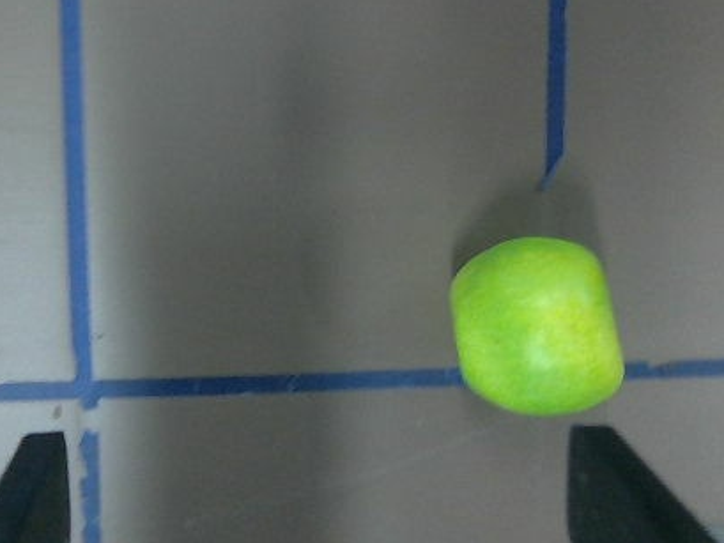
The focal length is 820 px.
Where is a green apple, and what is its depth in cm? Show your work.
Position in the image: (533, 312)
Opposite edges: (521, 239), (550, 414)
Size in pixels = sqrt((550 - 521)^2 + (414 - 239)^2) = 177 px
Actual size ≈ 8.0 cm
Distance = focal length * actual size / size in pixels = 820 * 8.0 / 177 = 37.1 cm
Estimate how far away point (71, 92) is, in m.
0.399
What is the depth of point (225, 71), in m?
0.404
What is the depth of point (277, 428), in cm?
42.0
